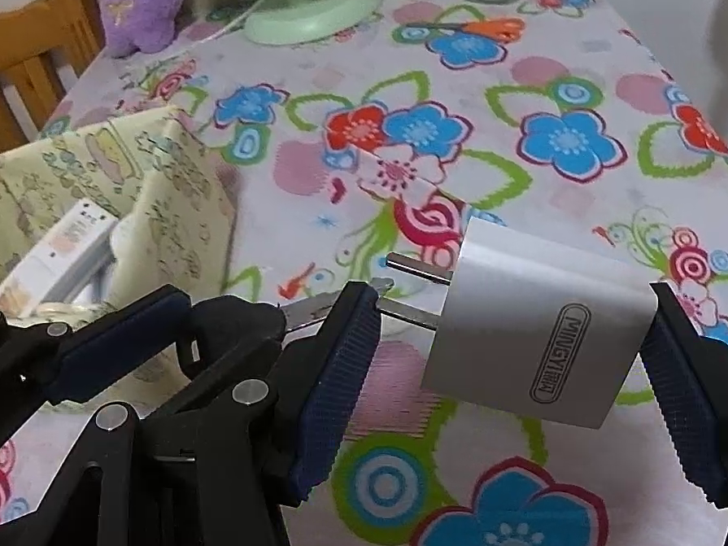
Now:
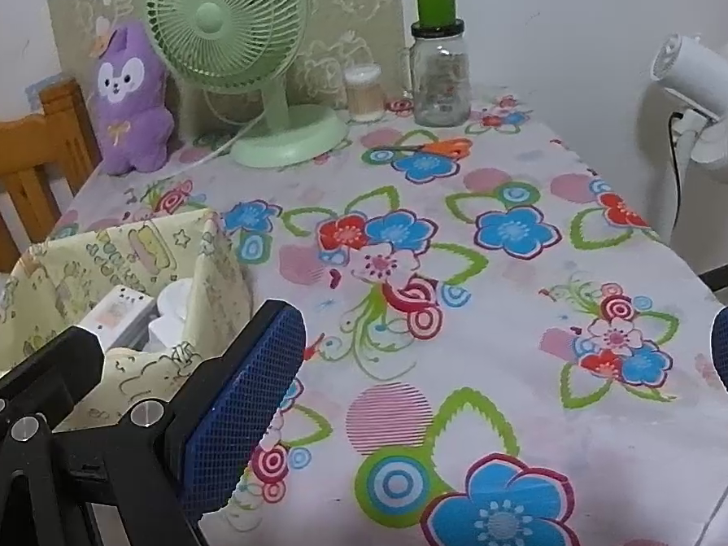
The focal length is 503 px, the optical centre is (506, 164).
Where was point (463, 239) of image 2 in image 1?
[503, 147]
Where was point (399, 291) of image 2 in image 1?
[415, 213]
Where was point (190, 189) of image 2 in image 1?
[193, 70]
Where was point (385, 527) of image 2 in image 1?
[364, 542]
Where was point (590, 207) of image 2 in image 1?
[663, 120]
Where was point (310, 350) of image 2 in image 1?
[293, 286]
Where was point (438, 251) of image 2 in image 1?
[469, 161]
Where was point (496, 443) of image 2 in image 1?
[519, 444]
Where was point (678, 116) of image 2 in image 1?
out of view
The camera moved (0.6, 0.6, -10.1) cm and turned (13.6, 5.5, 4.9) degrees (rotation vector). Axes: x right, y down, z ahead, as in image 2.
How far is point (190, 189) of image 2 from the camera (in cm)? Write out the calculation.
In image 1: (193, 70)
Lens distortion: too large to triangulate
Depth by eye ≈ 54.5 cm
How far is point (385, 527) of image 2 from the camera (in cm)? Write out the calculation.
In image 1: (364, 542)
Lens distortion: too large to triangulate
Depth by eye ≈ 21.7 cm
